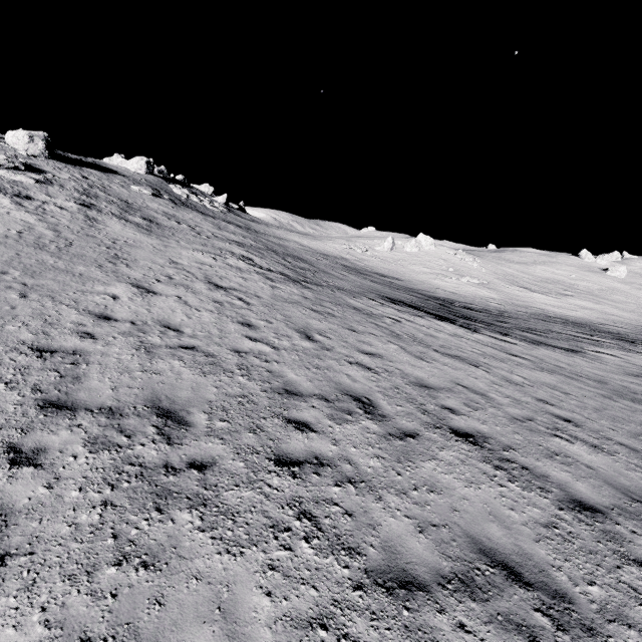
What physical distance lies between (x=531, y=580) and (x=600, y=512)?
2645 millimetres

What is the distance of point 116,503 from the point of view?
4.01 meters

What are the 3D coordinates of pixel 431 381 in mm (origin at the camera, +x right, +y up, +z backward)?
(3299, -1806, -9555)

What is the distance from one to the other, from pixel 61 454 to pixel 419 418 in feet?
21.6

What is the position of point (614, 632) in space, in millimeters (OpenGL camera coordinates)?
(3405, -3614, -3725)

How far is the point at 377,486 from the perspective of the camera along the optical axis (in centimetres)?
514

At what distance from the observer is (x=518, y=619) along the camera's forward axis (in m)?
3.65

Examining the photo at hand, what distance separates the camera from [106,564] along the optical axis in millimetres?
3359

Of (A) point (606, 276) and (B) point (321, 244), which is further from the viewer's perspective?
(A) point (606, 276)

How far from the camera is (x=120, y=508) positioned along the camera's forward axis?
13.0 ft

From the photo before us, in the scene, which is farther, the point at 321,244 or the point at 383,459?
the point at 321,244

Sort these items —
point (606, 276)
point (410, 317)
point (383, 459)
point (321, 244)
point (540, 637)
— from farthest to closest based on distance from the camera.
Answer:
point (606, 276) → point (321, 244) → point (410, 317) → point (383, 459) → point (540, 637)

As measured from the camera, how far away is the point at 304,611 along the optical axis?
10.9ft

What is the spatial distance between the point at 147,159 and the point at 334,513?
56.2 meters

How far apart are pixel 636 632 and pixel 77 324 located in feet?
37.6

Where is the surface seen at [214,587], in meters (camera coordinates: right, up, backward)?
(-1.12, -2.78, -3.35)

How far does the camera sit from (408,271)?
43.4 meters

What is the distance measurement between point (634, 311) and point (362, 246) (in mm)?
39079

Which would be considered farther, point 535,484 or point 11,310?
point 11,310

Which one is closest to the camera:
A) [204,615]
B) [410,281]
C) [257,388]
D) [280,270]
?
[204,615]

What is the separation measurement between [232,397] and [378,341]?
6803 mm

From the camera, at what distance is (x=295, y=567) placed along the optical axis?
3707 mm

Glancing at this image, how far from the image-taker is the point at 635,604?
411cm
